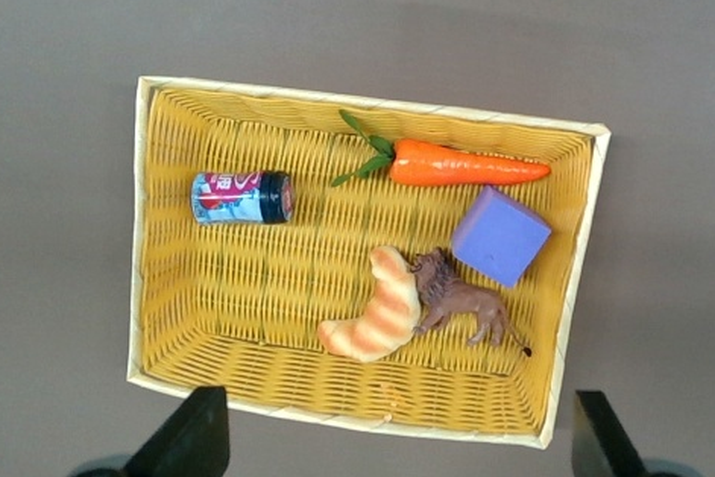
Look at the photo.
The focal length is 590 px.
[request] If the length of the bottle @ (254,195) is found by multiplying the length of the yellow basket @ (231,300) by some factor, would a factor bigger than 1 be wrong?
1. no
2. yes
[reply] 2
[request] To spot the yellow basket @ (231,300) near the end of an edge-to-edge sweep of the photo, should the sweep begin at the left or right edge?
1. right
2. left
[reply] 1
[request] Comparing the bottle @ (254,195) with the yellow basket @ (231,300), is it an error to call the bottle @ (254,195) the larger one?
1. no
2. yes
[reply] 2
